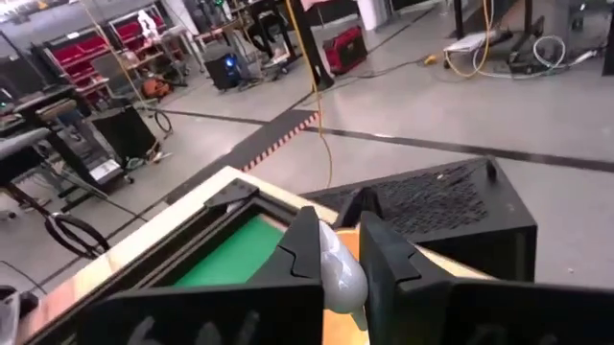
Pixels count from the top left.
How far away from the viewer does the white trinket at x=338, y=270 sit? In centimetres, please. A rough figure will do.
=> 8
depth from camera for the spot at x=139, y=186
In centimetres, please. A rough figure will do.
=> 280
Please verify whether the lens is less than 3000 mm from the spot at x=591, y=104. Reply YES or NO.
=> YES
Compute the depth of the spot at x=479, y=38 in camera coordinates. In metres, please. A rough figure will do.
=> 2.32
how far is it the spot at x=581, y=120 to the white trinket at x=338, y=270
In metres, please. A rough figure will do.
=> 1.94
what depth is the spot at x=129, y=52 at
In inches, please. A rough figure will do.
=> 167
